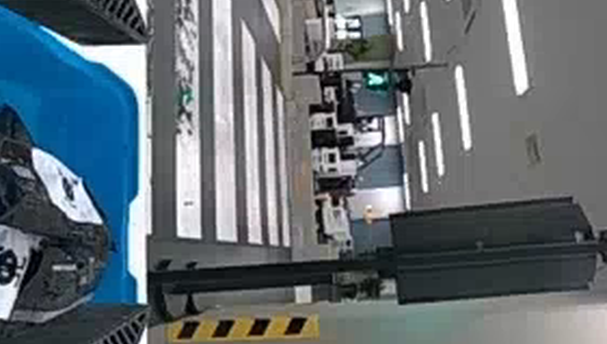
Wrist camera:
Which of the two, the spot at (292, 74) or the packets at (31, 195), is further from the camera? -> the spot at (292, 74)
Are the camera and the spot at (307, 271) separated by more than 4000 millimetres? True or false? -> false
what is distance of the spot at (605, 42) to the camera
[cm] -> Maybe 298.6 centimetres.
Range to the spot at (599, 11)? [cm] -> Approximately 303.4 centimetres.
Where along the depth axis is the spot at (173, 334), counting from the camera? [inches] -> It's about 97.3 inches away.
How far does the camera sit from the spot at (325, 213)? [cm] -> It's about 860.4 centimetres away.
